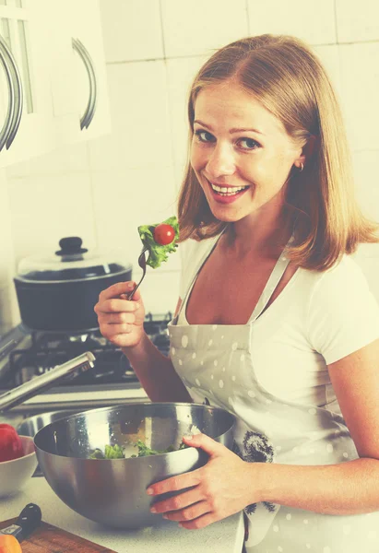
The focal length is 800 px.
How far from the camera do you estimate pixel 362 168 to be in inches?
90.7

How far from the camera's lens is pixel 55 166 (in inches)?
93.5

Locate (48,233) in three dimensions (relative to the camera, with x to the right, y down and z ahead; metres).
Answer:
(-0.42, -0.13, 2.41)

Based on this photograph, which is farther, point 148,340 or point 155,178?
point 155,178

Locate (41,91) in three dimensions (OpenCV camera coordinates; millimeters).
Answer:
(-266, -332, 1443)

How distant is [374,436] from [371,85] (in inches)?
53.4

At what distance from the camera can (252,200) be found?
4.18ft

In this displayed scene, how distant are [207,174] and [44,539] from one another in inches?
23.8

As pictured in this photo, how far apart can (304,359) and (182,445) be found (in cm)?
25

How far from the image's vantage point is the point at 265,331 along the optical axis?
4.22 feet

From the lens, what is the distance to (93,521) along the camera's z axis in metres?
1.18

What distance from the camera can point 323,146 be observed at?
4.26 feet

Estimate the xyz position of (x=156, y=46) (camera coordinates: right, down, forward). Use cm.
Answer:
(-10, -66, 230)

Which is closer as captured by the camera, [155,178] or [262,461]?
[262,461]

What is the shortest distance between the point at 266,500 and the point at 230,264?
46 centimetres

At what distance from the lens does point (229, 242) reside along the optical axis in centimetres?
151

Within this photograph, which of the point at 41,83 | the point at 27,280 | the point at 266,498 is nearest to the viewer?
the point at 266,498

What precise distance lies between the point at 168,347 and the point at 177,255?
470 mm

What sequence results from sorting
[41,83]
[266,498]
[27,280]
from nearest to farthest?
1. [266,498]
2. [41,83]
3. [27,280]

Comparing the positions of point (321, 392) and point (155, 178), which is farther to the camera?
point (155, 178)

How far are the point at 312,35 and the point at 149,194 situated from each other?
0.65 m

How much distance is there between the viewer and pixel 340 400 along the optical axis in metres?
1.20

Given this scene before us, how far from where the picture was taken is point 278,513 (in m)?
1.29
